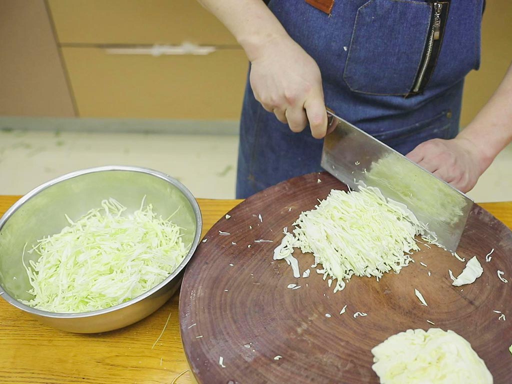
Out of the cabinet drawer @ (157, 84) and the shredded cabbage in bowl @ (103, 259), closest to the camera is the shredded cabbage in bowl.
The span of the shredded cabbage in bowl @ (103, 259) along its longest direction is 0.20 metres.
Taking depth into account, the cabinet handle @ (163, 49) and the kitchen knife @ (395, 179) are 0.96 metres apart.
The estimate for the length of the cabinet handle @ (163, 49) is 0.26 metres.
